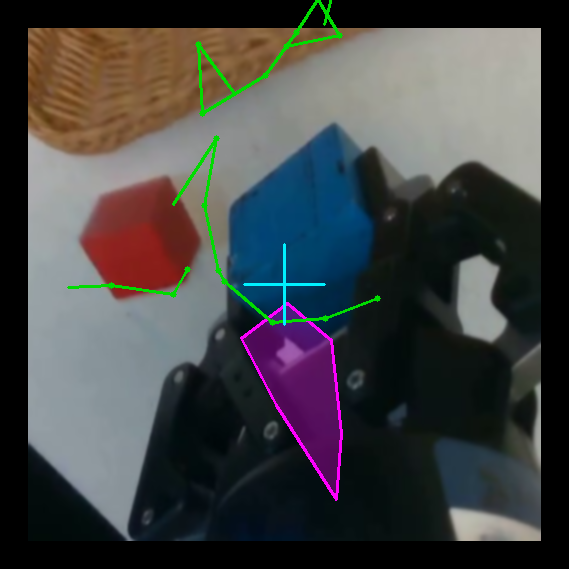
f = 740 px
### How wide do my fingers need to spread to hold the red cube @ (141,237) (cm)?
6.7 cm

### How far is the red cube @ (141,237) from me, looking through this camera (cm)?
42.1 cm

